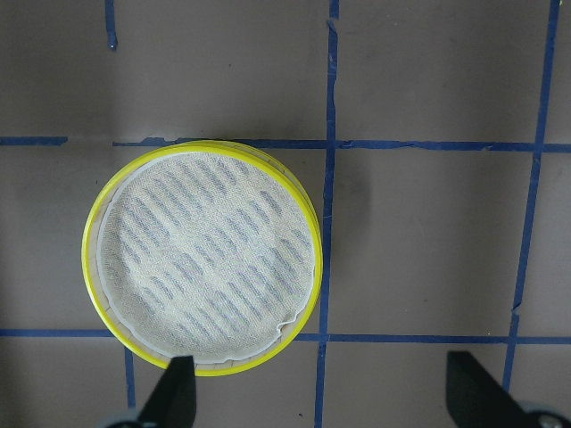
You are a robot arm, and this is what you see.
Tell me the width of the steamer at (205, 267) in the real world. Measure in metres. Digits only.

0.220

